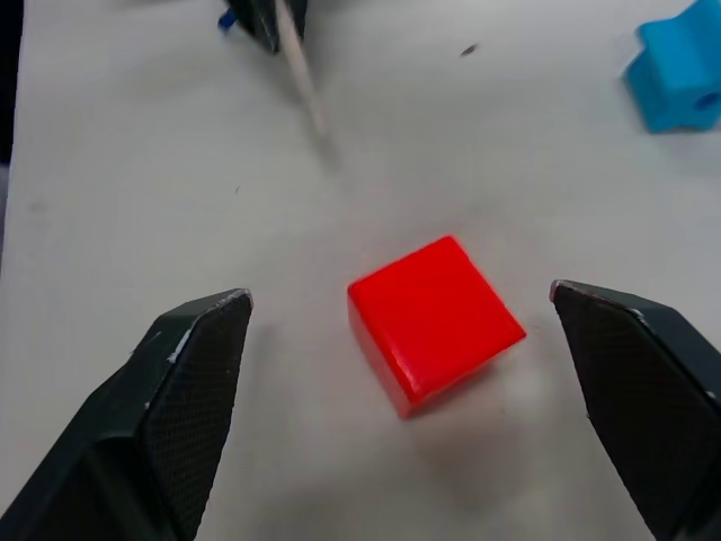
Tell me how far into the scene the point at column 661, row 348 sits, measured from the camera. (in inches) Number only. 2.6
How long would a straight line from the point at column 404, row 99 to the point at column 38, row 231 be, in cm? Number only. 12.6
